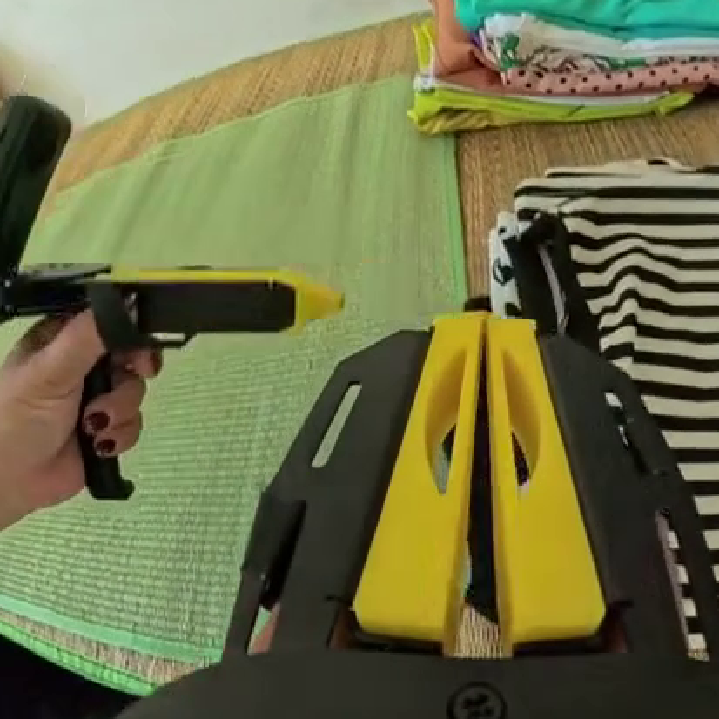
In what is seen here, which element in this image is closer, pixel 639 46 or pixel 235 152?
pixel 639 46

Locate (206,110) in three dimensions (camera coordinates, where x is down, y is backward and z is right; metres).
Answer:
(-0.446, -0.825, -0.302)

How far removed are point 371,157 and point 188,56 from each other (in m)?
0.641

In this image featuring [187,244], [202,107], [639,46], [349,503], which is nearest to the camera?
[349,503]

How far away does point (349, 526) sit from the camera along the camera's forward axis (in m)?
0.073

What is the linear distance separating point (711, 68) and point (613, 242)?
0.293 m

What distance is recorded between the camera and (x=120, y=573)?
376 mm

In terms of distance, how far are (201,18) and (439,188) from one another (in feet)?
2.383

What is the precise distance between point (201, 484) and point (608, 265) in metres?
0.355

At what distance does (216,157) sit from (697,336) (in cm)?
69.5

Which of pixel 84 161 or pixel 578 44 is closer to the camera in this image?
pixel 578 44

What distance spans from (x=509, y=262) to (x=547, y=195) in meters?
0.059

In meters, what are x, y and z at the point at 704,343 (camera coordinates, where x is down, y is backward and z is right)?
(-0.008, -0.258, 0.219)

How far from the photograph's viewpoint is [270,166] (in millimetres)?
634

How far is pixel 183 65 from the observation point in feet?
3.000

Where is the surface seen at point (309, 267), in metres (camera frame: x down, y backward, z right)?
(-0.093, -0.493, -0.053)

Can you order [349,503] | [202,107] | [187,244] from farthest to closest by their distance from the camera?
1. [202,107]
2. [187,244]
3. [349,503]

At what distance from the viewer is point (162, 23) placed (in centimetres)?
82.9

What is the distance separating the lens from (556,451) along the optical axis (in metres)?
0.077

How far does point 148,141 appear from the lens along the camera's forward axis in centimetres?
84.8

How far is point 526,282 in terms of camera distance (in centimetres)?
31.1

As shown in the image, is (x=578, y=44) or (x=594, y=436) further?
(x=578, y=44)

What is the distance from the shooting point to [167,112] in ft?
2.919
